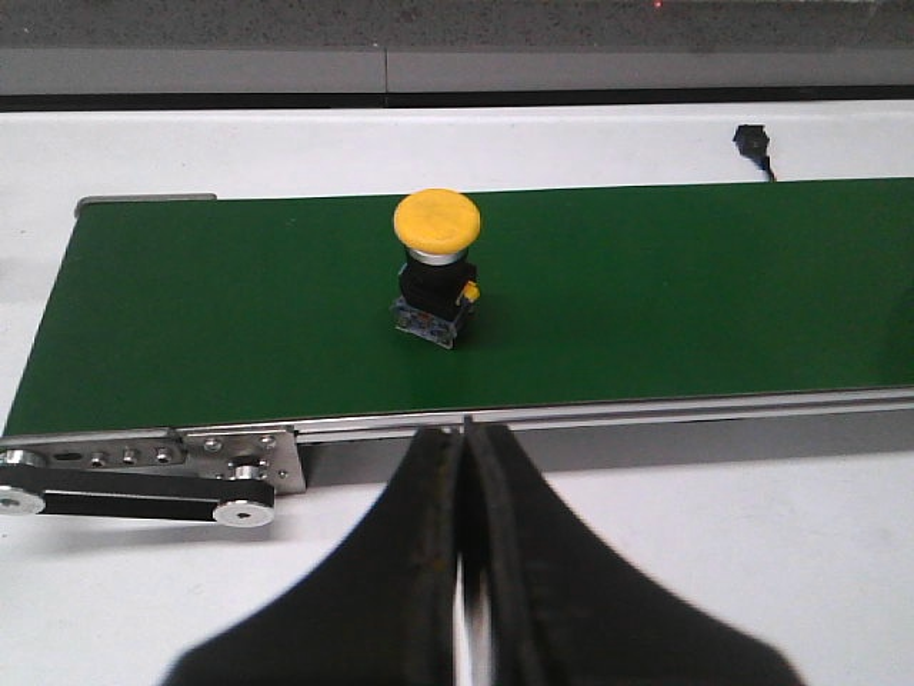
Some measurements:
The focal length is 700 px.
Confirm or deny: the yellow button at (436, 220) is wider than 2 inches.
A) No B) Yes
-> A)
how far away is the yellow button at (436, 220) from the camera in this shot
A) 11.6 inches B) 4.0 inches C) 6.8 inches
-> A)
